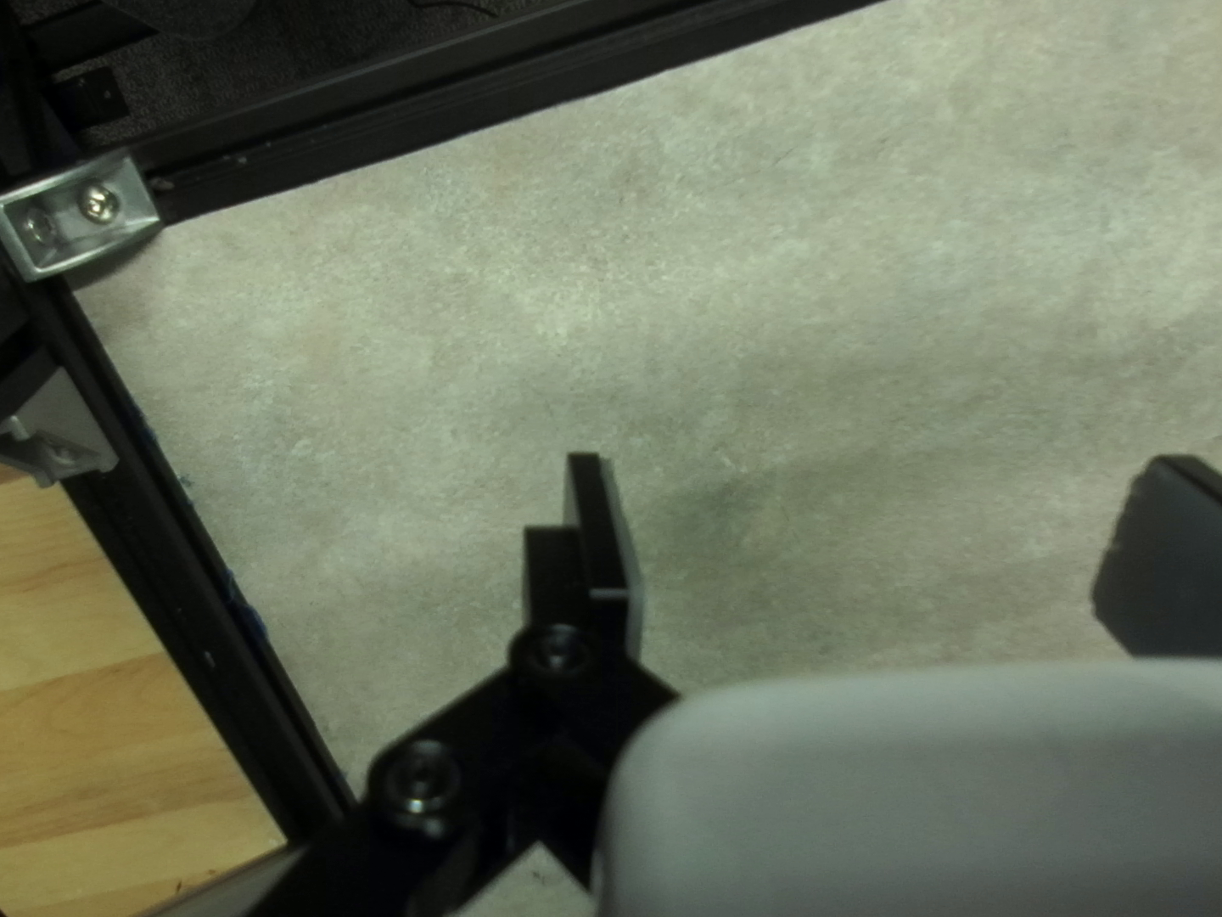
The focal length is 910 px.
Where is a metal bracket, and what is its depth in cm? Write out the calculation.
Location: (76, 215)
Edges: (3, 244), (146, 188)
Span in the image = sqrt((146 - 3)^2 + (244 - 188)^2) = 154 px
Real span: about 3.4 cm
Distance = focal length * real span / span in the image = 910 * 3.4 / 154 = 20.1 cm
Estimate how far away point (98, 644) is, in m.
0.291
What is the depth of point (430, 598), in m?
0.283
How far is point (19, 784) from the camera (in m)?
0.323
